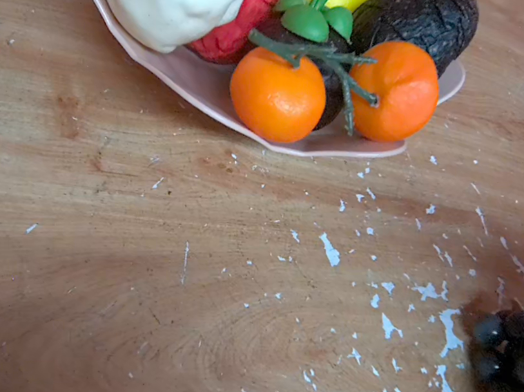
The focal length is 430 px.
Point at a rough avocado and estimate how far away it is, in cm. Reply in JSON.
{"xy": [430, 15], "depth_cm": 22.4}
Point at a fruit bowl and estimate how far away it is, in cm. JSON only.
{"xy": [323, 143], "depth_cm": 22.3}
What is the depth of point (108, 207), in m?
0.217
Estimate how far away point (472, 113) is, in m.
0.378
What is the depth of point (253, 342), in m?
0.220
